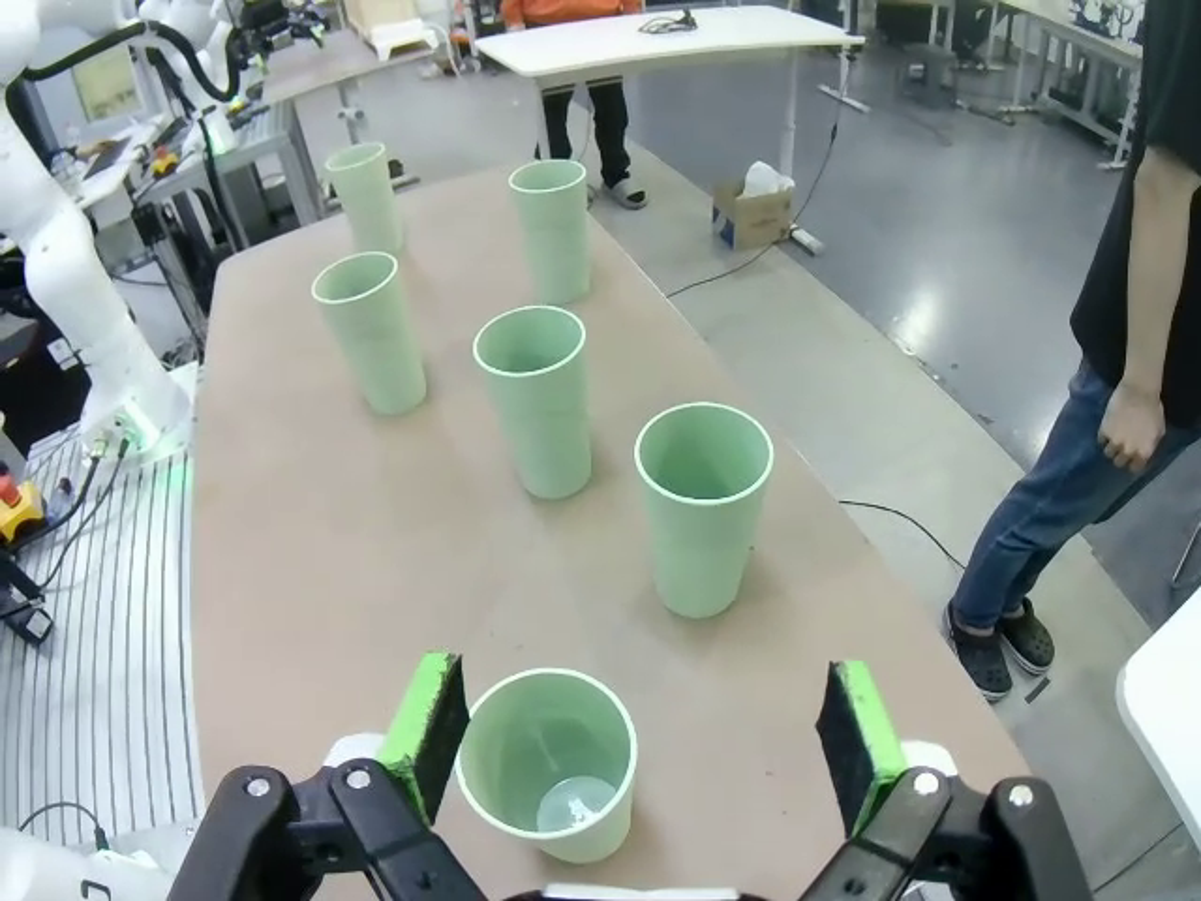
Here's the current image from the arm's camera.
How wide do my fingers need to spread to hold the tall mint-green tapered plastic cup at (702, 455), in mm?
73 mm or so.
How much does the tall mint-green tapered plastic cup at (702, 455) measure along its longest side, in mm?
Looks like 157 mm.
